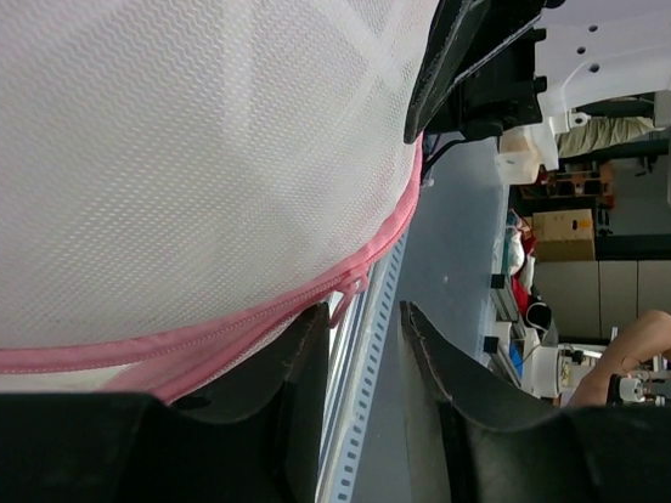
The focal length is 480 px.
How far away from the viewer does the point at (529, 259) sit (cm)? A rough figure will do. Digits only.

136

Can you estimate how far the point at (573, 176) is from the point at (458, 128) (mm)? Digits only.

5316

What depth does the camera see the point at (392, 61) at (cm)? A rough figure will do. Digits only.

11

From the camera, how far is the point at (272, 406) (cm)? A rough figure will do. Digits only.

7

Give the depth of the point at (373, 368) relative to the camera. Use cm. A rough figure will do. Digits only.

45

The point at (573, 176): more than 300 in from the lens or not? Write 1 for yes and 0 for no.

0

